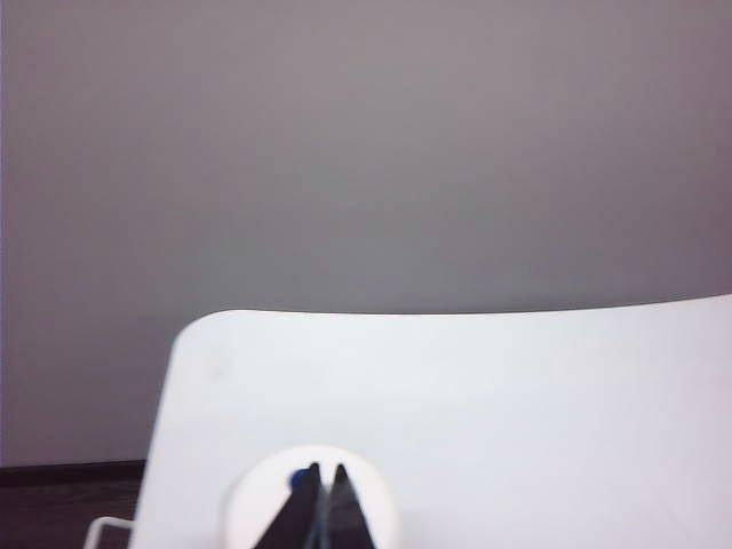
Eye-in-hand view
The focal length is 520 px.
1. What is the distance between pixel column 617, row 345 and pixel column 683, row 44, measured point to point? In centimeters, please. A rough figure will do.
51 cm.
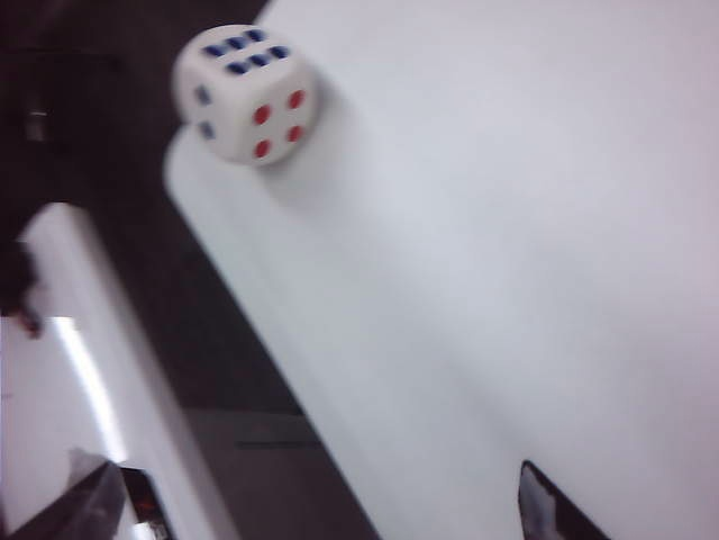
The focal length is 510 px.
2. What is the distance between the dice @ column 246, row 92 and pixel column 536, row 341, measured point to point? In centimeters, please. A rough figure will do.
26 cm.
